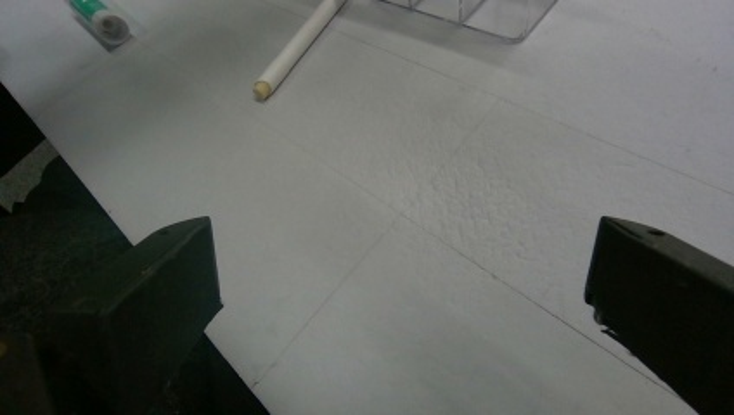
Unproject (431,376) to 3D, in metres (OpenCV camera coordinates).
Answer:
(0.028, 0.071, 0.157)

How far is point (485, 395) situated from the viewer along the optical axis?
0.150 meters

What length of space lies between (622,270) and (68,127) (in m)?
0.367

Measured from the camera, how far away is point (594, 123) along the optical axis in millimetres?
198

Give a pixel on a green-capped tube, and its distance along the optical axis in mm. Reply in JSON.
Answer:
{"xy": [103, 19], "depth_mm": 317}

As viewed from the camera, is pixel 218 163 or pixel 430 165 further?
pixel 218 163

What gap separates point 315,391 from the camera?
16.4 cm

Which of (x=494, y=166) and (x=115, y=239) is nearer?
(x=494, y=166)

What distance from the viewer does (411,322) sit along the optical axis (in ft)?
0.557

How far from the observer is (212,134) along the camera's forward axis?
0.255 meters

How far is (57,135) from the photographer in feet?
0.950

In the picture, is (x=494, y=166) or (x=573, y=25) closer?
(x=494, y=166)

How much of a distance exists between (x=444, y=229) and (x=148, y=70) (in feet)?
0.907

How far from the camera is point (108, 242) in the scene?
8.99 inches

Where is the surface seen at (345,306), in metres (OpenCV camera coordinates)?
(-0.010, 0.048, 0.179)

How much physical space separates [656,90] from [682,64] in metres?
0.023

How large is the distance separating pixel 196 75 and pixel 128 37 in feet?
0.353

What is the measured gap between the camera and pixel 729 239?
0.159 meters
